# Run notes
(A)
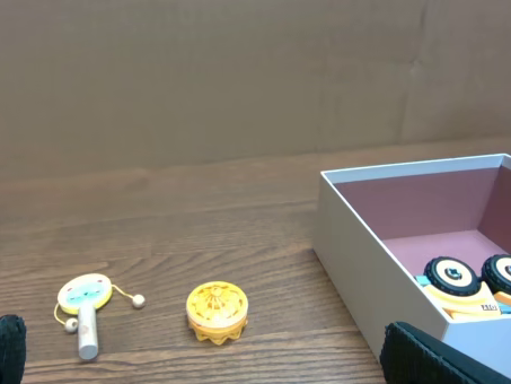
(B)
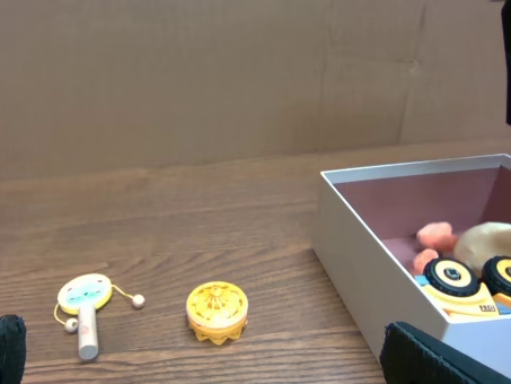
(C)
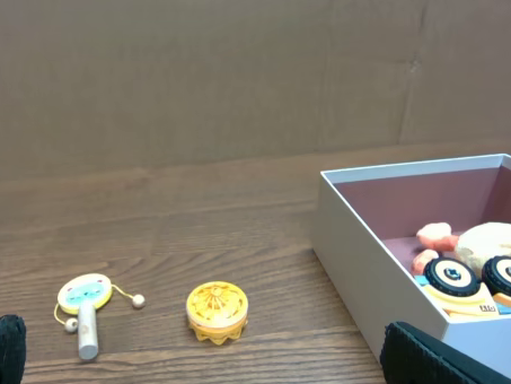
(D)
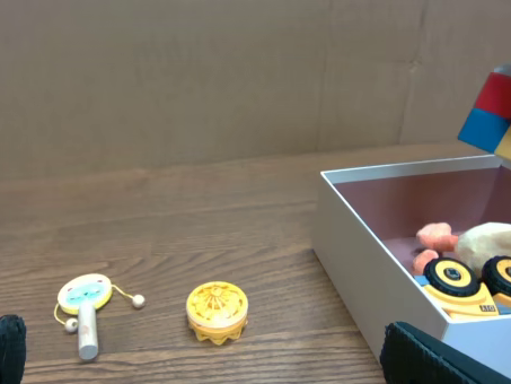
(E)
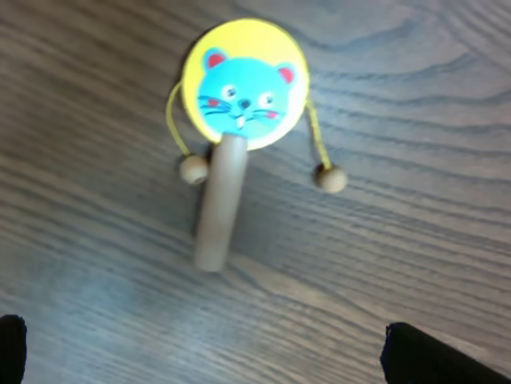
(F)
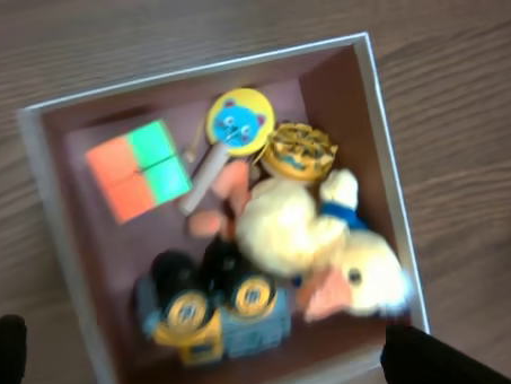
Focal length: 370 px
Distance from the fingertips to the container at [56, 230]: 12 centimetres.
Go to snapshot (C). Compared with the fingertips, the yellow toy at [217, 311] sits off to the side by 1 centimetre right.
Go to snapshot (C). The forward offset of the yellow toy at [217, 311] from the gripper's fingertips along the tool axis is 16 centimetres.
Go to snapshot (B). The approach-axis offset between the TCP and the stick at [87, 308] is 18 centimetres.
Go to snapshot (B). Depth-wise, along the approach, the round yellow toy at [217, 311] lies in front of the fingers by 16 centimetres.
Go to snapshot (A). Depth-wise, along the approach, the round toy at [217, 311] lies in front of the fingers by 16 centimetres.
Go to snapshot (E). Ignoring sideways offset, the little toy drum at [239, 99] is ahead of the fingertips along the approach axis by 8 centimetres.
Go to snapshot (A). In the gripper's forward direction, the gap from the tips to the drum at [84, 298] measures 19 centimetres.
